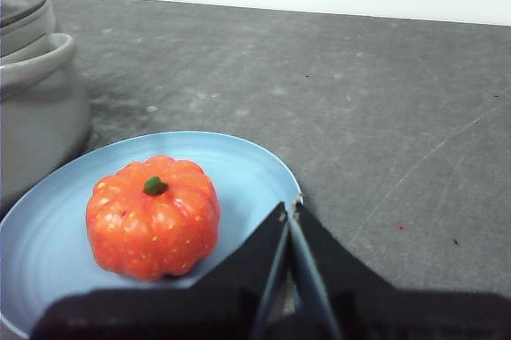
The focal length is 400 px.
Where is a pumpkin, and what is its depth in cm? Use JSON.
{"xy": [151, 215], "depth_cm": 22.8}
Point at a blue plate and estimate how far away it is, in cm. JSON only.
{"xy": [240, 158], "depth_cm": 34.4}
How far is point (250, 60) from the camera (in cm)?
56.3
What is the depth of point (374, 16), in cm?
73.4
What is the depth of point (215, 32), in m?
0.66
